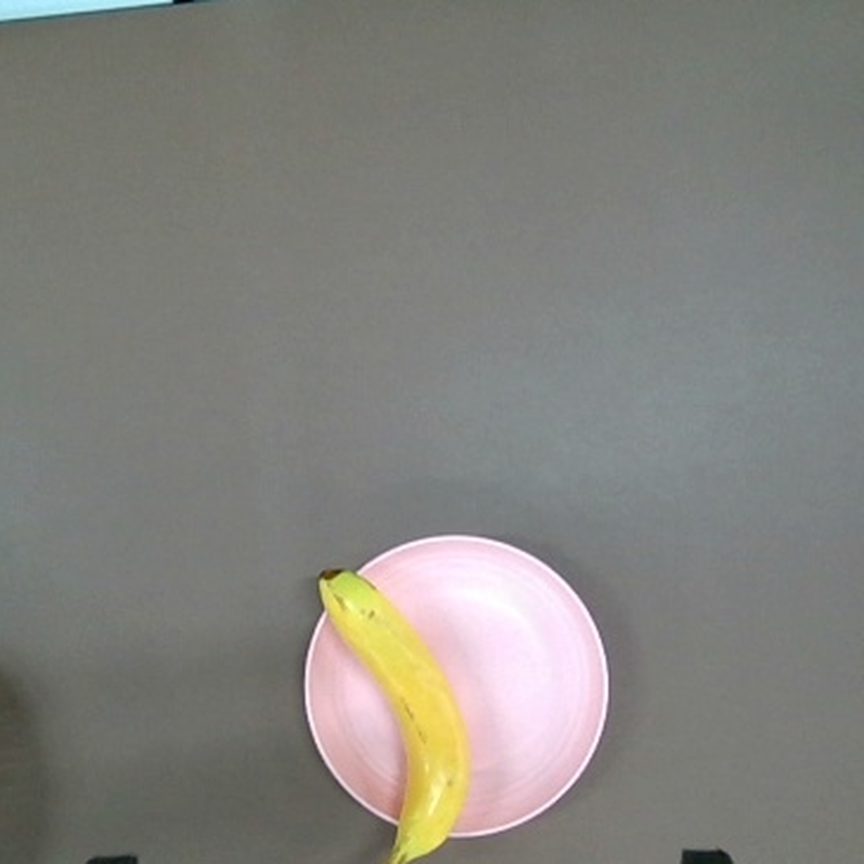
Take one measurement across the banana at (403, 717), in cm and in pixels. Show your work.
Real size ≈ 16.7 cm
Endpoints: (379, 593), (429, 851)
Size in the image = √((429 − 379)² + (851 − 593)²) = 263 px
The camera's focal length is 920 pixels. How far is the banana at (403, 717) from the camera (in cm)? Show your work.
Depth = focal length × real size ÷ size in the image = 920 × 16.7 ÷ 263 = 58.4 cm
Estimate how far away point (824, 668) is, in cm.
61.4
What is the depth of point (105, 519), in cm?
62.1
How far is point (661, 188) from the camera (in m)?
0.608
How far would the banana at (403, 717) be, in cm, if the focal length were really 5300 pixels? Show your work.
Depth = focal length × real size ÷ size in the image = 5300 × 16.7 ÷ 263 = 336.5 cm
